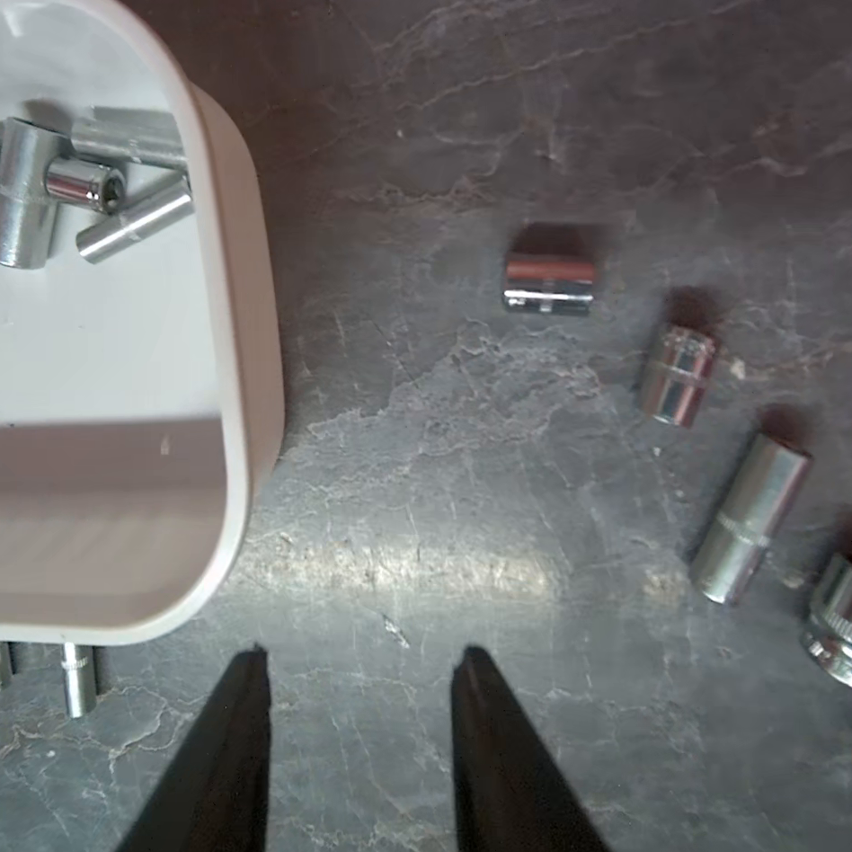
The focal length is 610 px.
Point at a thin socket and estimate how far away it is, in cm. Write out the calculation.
Position in the image: (772, 472)
Endpoints: (709, 598), (785, 446)
Apparent size = √((785 − 709)² + (598 − 446)²) = 170 px
Real size ≈ 4.8 cm
Depth = focal length × real size / apparent size = 610 × 4.8 / 170 = 17.2 cm
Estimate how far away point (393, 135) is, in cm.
19.4
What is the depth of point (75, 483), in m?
0.235
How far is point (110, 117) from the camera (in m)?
0.209
